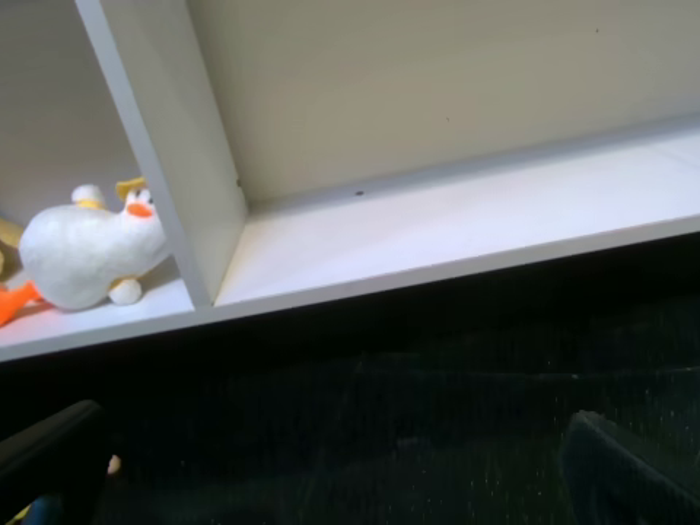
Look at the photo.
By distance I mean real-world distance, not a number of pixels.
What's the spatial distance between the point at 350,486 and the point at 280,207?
0.267 m
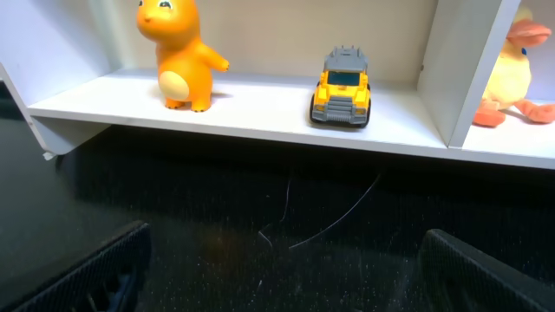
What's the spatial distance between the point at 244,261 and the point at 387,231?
0.154 m
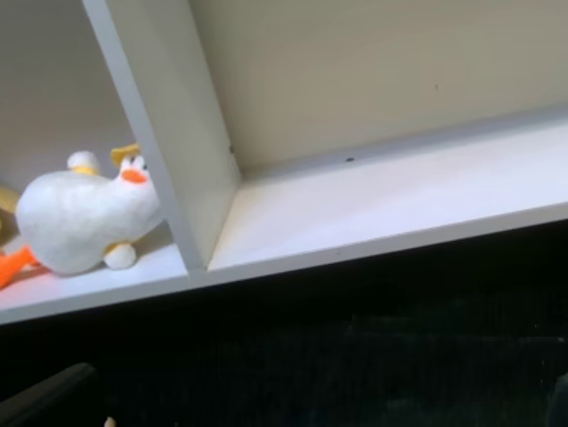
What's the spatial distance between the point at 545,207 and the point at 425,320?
0.122 m
